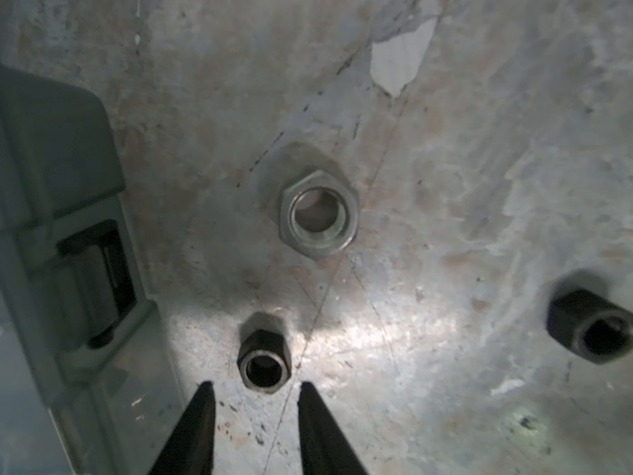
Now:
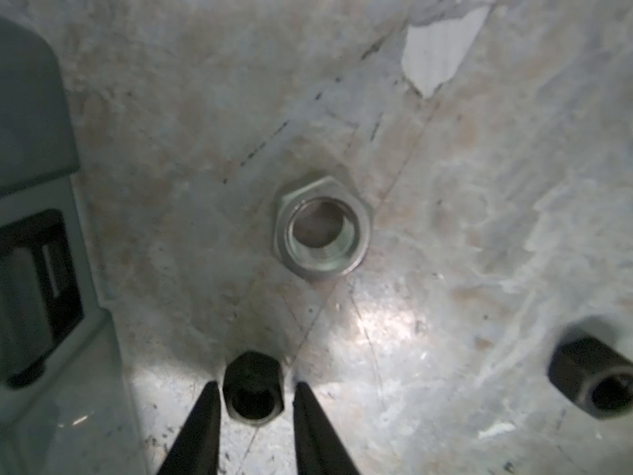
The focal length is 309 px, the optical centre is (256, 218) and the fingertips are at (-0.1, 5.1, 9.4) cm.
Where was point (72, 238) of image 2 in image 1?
[124, 242]
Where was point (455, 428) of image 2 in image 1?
[467, 387]
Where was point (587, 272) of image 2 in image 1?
[566, 229]
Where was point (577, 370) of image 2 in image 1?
[568, 319]
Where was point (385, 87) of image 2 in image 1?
[360, 93]
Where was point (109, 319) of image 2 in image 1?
[156, 308]
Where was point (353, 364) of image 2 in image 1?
[364, 333]
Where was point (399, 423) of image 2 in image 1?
[414, 386]
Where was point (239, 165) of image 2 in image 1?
[248, 171]
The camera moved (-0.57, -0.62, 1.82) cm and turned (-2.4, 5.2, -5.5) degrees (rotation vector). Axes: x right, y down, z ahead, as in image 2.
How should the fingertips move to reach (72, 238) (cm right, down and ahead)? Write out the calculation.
In image 1: (124, 242)
Lens distortion: small
Corrected for the turn = (124, 242) rotated by (2.4, -5.2, 5.5) degrees = (89, 215)
Shift in y = 215 - 238 = -23 px
Pixels from centre = 215 - 218 = -3 px
Depth = (focal length × move down - pixels from centre × move ahead) / shift = (309 × (-0.62) - (-3) × 1.82) / (-23) = (-191.58 - (-5.46)) / (-23) = -186.12 / (-23) = 8.1 cm
Right of the camera = (x - centre x) × depth / focal length = (72 - 256) × 8.1 / 309 = -4.8 cm
Down from the camera = (y - centre y) × depth / focal length = (238 - 218) × 8.1 / 309 = 0.5 cm
Offset = (right, down, depth) - fingertips = (-4.8, 0.5, 8.1) - (-0.1, 5.1, 9.4) = (-4.7, -4.6, -1.3) cm
Would closing now pinch that exact spot? no
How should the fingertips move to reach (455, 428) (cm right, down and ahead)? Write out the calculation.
In image 1: (467, 387)
Lens distortion: small
Corrected for the turn = (467, 387) rotated by (2.4, -5.2, 5.5) degrees = (409, 379)
Shift in y = 379 - 428 = -49 px
Pixels from centre = 379 - 218 = 161 px
Depth = (focal length × move down - pixels from centre × move ahead) / shift = (309 × (-0.62) - 161 × 1.82) / (-49) = (-191.58 - 293.02) / (-49) = -484.6 / (-49) = 9.9 cm
Right of the camera ≈ 6.4 cm
Down from the camera ≈ 6.3 cm
Offset = (right, down, depth) - fingertips = (6.4, 6.3, 9.9) - (-0.1, 5.1, 9.4) = (6.5, 1.2, 0.5) cm
Would closing now pinch that exact spot? no
